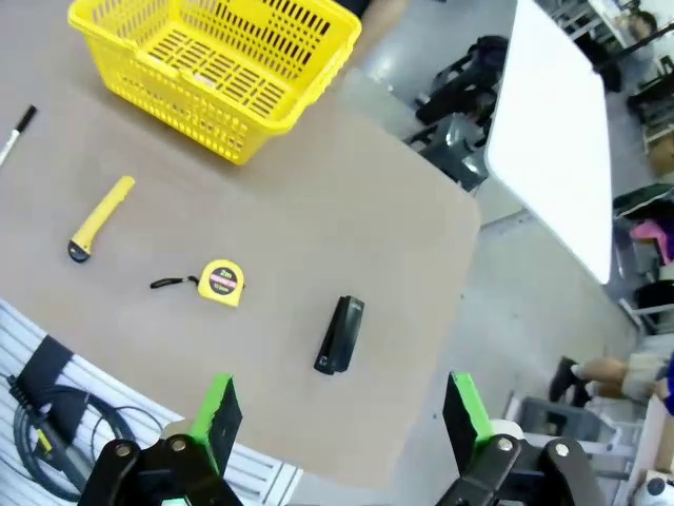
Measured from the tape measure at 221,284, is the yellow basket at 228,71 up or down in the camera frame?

up

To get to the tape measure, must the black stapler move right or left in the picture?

left

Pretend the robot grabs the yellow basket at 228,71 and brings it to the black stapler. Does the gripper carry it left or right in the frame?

right

